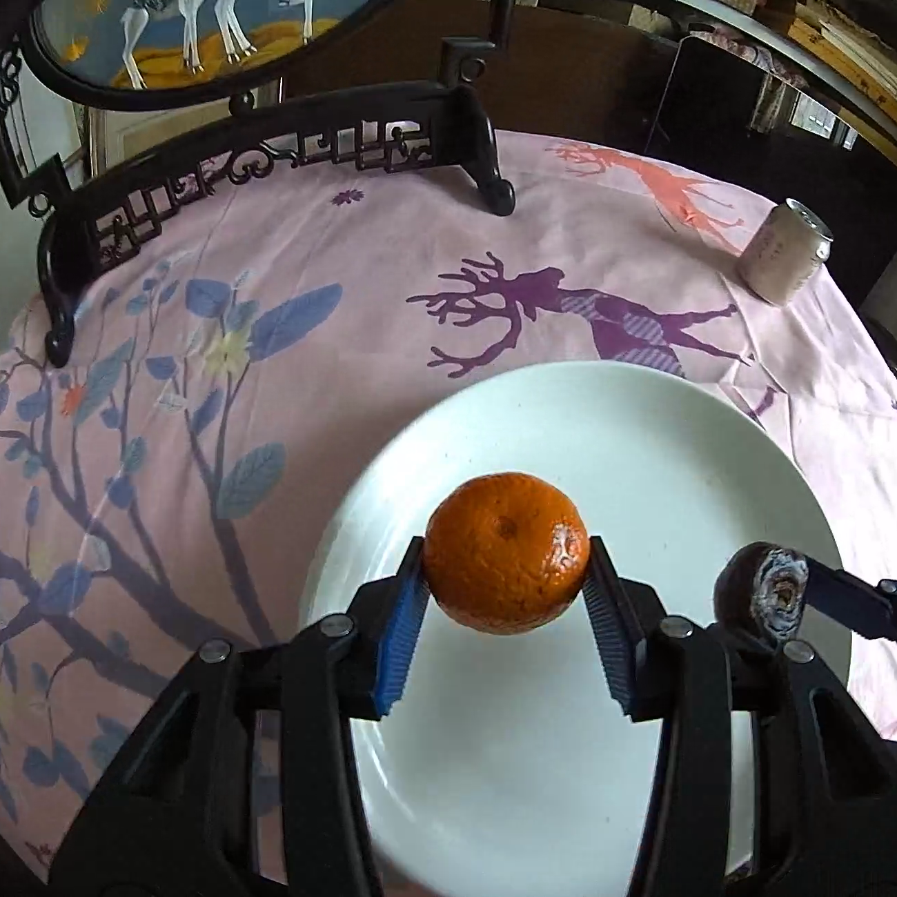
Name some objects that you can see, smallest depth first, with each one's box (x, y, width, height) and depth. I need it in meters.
1. white plate: [302, 362, 547, 535]; 0.128 m
2. beverage can: [736, 199, 98, 107]; 0.262 m

